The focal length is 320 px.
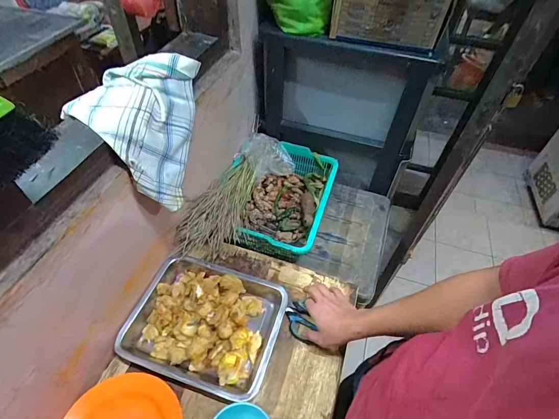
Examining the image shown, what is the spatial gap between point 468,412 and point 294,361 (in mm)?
449

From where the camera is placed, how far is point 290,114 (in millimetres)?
1040

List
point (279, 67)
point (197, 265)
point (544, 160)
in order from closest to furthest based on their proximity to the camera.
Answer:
point (197, 265), point (279, 67), point (544, 160)

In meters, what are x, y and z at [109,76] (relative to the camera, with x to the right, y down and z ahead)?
(-0.358, -0.281, 0.684)

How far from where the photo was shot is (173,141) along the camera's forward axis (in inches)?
24.32

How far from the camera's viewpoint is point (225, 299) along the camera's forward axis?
72.8 centimetres

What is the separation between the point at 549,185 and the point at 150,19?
264.2 cm

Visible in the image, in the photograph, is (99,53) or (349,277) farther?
(99,53)

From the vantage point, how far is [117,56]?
2123mm

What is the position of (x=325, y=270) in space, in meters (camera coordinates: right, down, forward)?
(0.124, 0.165, 0.869)

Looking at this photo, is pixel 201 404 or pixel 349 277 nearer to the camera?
pixel 201 404

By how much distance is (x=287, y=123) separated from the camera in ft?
3.457

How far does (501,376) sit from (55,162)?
59.1 centimetres

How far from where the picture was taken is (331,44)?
0.858 meters

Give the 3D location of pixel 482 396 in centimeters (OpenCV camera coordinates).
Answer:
(16.1, 14.9, 25.7)

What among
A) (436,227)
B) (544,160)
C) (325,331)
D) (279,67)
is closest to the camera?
(325,331)

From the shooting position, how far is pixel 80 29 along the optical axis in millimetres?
1931

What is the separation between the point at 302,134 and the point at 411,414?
85.6 centimetres

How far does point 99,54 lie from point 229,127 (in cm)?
168.0

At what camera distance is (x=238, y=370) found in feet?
2.028

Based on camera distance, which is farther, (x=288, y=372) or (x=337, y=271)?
(x=337, y=271)

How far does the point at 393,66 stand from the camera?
85.2cm

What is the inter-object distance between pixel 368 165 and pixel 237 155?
0.419 m
